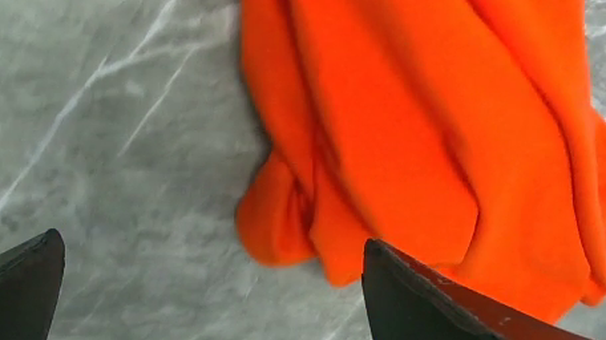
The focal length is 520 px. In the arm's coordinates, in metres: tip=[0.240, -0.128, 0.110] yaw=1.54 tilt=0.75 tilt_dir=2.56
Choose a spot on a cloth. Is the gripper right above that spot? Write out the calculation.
Cloth: at (415, 57)
Spot straight below the gripper: (123, 173)
Offset right in the image ≈ 0.099 m
Offset up in the image ≈ 0.053 m
Image right, in the arm's axes = (cos(yaw), sin(yaw)) = (cos(1.54), sin(1.54)) = (0.031, 1.000)
Image up, in the arm's axes = (-sin(yaw), cos(yaw)) = (-1.000, 0.031)
Move = offset right × image right + offset up × image up = 0.099 × (0.031, 1.000) + 0.053 × (-1.000, 0.031) = (-0.050, 0.101) m
Target = tip + move = (0.240, -0.128) + (-0.050, 0.101) = (0.190, -0.027) m
Length of the move = √((-0.050)² + 0.101²) = 0.113 m
Lined up (within 0.02 m)? 0.113 ≥ 0.02, so no
